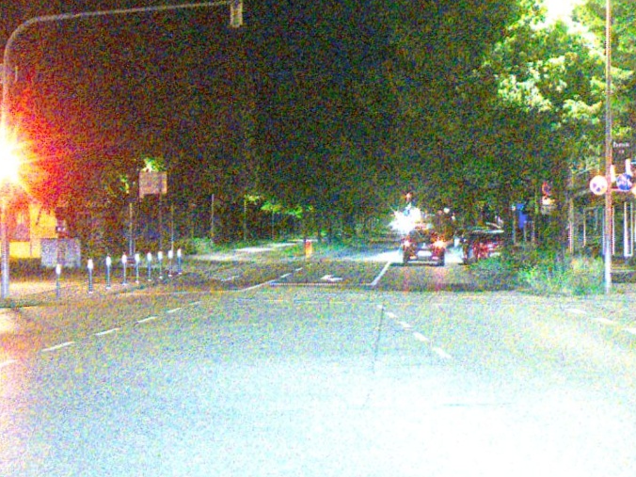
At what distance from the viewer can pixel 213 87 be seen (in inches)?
2665

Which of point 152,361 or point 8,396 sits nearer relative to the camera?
point 8,396

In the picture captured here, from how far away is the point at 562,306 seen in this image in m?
31.4

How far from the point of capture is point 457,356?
1868cm

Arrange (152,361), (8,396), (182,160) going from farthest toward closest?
(182,160) → (152,361) → (8,396)

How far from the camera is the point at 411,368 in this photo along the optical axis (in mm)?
16896

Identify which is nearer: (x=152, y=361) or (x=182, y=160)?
(x=152, y=361)

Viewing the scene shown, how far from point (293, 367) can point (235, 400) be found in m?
3.47

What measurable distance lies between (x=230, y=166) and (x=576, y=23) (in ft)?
101

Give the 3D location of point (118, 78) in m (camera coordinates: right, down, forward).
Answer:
(-7.51, -5.73, 57.55)

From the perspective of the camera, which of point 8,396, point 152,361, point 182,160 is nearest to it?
point 8,396

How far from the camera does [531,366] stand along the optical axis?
17.3 metres

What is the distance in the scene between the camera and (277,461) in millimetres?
10030

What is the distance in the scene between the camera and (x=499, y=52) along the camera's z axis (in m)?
38.9

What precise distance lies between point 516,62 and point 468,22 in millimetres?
2418

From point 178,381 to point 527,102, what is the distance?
80.8 ft

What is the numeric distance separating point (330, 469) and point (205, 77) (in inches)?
2323

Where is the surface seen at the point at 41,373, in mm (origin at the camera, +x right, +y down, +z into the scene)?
(-2835, 1325, 15780)

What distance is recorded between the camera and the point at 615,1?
39.5 metres

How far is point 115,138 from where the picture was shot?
58.7 metres

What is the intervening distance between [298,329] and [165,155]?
122ft

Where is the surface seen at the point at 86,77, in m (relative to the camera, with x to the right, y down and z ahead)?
(-8.76, -5.81, 57.85)
